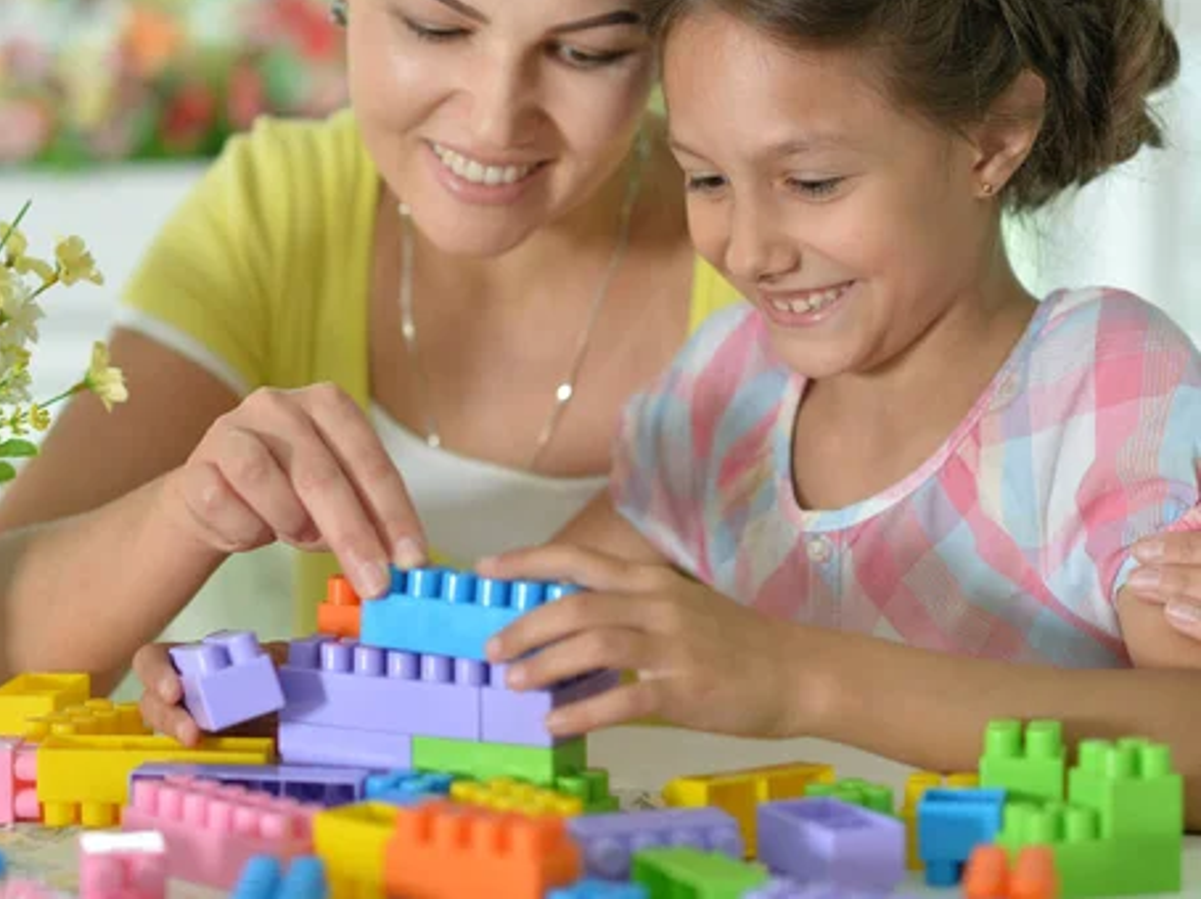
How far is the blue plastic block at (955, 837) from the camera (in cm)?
122.7
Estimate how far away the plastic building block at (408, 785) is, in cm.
125.1
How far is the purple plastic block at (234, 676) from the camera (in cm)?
130.9
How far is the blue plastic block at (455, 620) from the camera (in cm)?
128.6
